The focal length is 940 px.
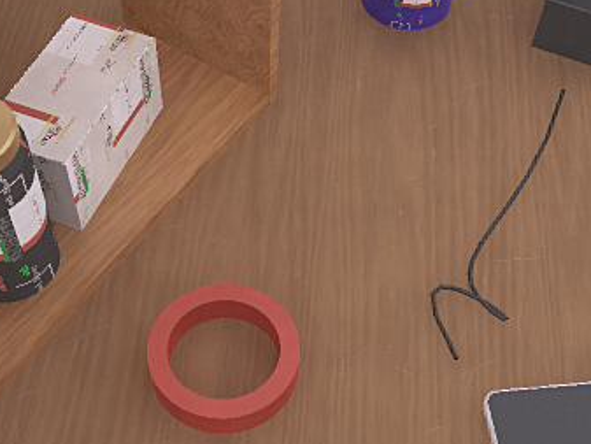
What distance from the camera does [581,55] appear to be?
83.5 cm

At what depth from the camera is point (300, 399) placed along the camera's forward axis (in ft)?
2.08

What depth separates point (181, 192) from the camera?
72.7cm

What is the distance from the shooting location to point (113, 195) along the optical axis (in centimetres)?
71.6

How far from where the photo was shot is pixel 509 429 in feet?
2.02
